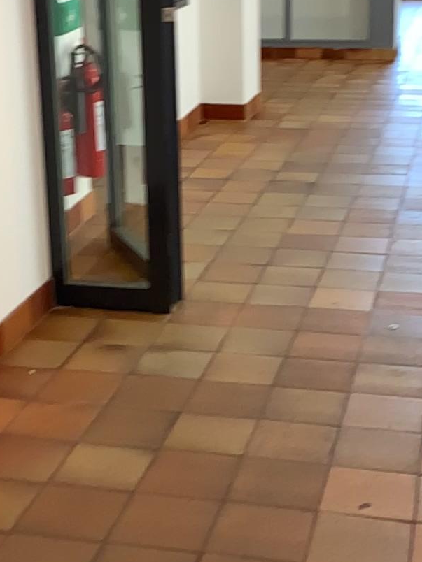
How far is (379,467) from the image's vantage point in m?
3.20

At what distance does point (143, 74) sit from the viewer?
407cm

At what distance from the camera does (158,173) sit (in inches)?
167

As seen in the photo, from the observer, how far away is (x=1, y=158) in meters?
4.05

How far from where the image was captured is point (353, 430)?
3426 millimetres

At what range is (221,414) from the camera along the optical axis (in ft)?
11.7

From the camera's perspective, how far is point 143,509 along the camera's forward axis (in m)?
3.01

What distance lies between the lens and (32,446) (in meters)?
3.37

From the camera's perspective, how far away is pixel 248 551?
2812 mm
